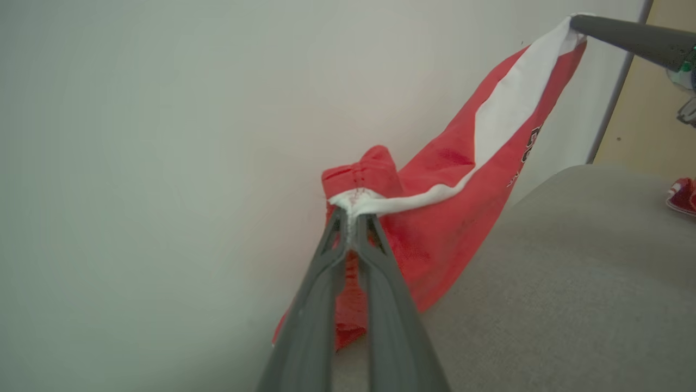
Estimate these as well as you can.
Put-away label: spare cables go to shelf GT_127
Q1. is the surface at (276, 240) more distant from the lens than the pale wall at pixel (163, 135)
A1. yep

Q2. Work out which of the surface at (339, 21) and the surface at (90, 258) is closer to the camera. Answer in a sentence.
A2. The nearer to the camera, of the surface at (339, 21) and the surface at (90, 258), is the surface at (90, 258).

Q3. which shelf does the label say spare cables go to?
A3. shelf GT_127

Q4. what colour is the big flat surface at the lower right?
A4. grey

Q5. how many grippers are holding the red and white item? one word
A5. two

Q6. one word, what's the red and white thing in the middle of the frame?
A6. cloth

